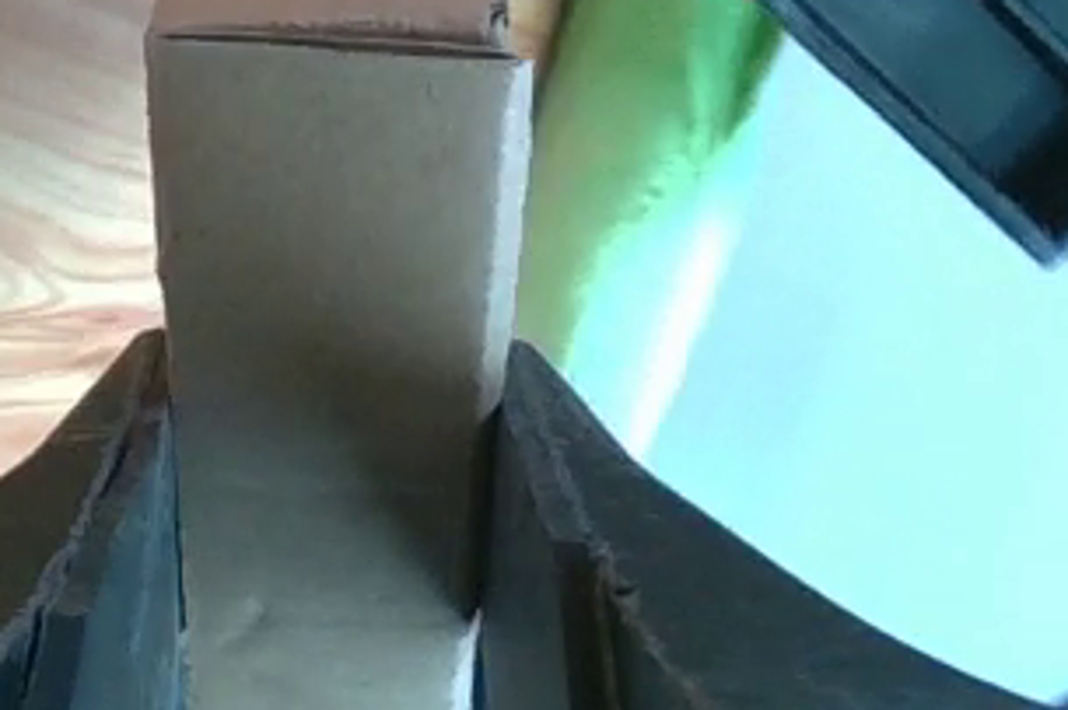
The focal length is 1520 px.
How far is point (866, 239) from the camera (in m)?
0.781
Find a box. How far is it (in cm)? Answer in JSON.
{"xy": [337, 82], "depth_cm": 10.5}
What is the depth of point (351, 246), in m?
0.112
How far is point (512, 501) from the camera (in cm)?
10.9
